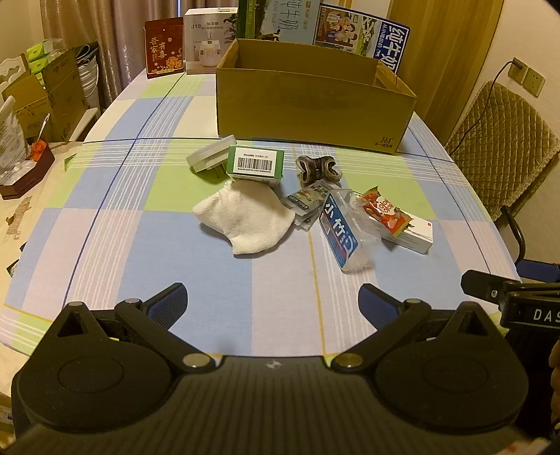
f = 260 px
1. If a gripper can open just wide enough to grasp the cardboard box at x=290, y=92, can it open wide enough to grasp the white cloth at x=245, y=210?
Yes
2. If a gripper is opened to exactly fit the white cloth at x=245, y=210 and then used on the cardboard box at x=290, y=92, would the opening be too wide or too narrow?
Too narrow
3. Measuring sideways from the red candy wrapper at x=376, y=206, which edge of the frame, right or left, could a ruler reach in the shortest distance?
Right
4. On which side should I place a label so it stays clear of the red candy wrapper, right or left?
Left
